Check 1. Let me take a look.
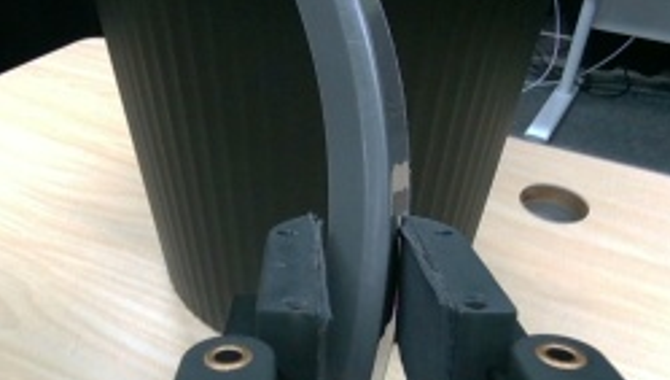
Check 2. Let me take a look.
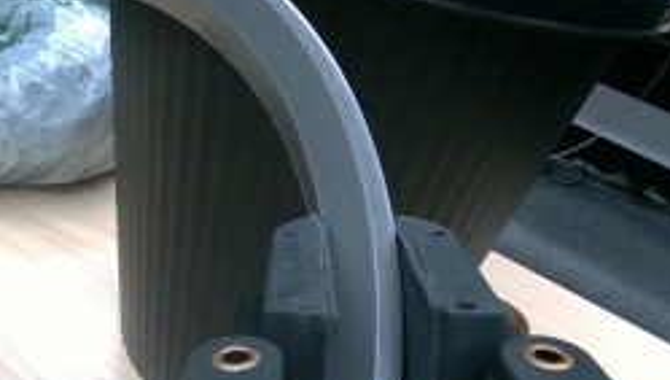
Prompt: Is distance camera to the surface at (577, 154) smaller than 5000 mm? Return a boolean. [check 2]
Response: true

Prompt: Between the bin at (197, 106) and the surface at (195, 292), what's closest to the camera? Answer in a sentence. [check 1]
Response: For the bin at (197, 106) versus the surface at (195, 292), closer to the camera is the bin at (197, 106).

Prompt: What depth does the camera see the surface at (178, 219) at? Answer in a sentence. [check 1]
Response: By my estimate, the surface at (178, 219) is 288 mm from the camera.

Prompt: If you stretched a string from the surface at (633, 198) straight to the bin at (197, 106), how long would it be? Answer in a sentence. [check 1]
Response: The distance separating the surface at (633, 198) and the bin at (197, 106) is roughly 361 mm.

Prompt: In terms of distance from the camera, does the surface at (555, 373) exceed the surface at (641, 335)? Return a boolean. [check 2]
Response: false

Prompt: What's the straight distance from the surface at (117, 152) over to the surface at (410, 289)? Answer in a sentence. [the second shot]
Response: The distance of the surface at (117, 152) from the surface at (410, 289) is about 213 mm.

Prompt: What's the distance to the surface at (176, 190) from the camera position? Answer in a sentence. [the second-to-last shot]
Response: The range from the camera to the surface at (176, 190) is 273 mm.

